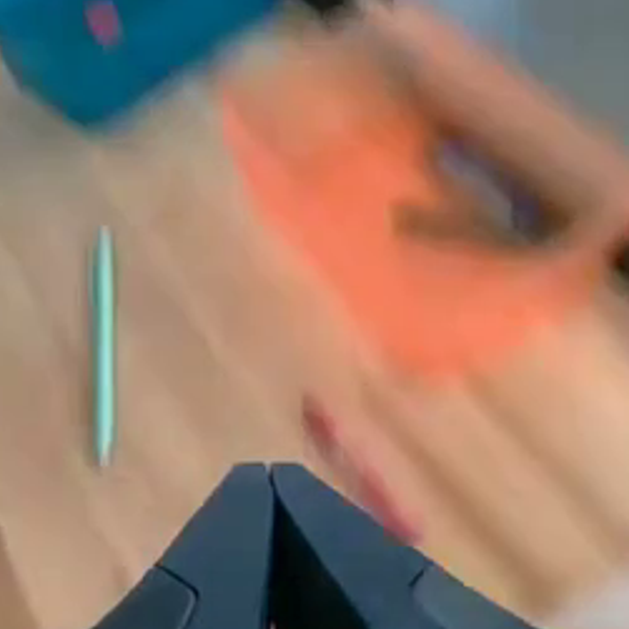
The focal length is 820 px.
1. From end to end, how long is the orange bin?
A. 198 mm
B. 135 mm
A
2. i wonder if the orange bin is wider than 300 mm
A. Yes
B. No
B
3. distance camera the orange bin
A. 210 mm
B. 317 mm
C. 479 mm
C
